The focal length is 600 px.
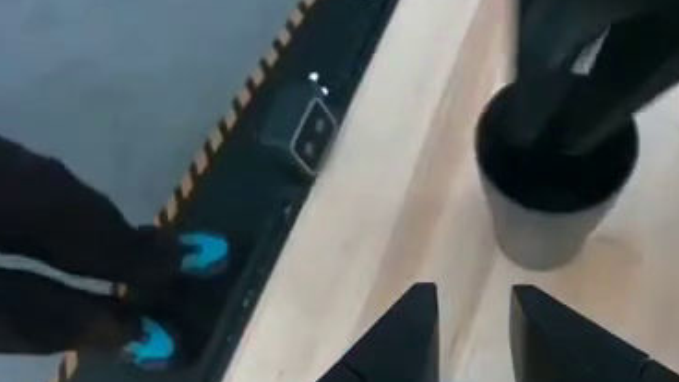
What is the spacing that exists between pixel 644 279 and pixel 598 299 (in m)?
0.033

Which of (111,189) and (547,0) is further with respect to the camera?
(111,189)

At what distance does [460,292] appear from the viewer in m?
0.386

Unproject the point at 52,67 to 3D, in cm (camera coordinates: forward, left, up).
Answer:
(173.3, 75.2, 32.7)

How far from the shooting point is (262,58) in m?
1.564

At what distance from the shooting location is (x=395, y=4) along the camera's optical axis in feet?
1.601

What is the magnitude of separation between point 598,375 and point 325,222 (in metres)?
0.364

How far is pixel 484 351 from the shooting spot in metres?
0.368

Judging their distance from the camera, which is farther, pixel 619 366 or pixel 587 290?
pixel 587 290

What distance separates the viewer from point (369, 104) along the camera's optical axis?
45.7 cm

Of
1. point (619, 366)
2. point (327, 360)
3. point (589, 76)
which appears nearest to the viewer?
point (619, 366)

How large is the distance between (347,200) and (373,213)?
22 millimetres

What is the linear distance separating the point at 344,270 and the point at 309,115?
0.106 metres

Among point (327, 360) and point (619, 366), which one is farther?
point (327, 360)

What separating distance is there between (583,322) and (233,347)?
0.354 metres

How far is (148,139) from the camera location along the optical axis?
1.553 metres

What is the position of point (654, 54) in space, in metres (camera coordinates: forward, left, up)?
(0.170, -0.095, 0.041)

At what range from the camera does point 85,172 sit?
1560 mm

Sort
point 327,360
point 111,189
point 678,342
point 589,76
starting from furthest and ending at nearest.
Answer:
point 111,189 > point 327,360 > point 678,342 > point 589,76

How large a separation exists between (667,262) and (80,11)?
1.782 m

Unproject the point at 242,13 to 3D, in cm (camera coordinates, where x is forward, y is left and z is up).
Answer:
(164.0, 24.5, 46.2)

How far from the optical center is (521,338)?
0.313 ft

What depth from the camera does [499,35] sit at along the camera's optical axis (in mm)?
452
